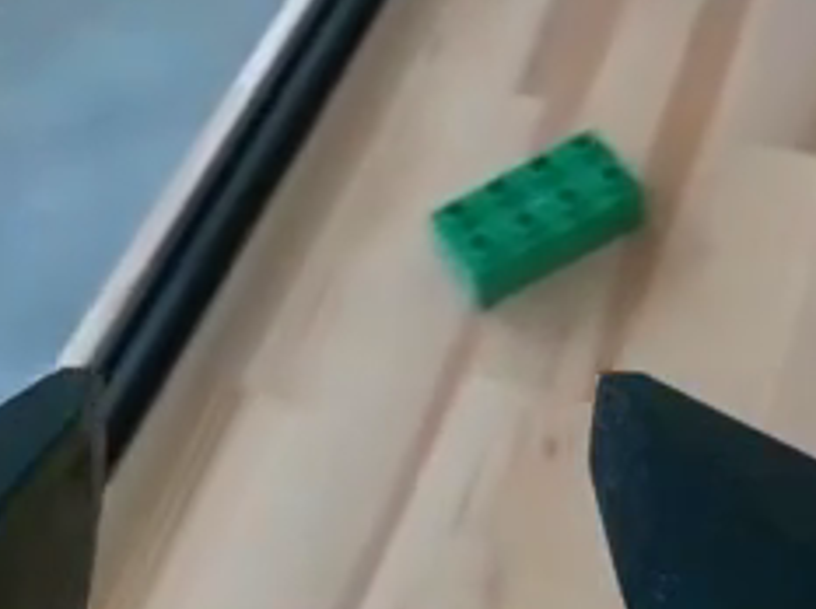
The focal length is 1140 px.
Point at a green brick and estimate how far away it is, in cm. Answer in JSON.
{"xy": [537, 218], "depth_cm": 36.9}
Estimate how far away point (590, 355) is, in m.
0.36
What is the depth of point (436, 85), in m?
0.45
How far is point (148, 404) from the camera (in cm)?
39.0
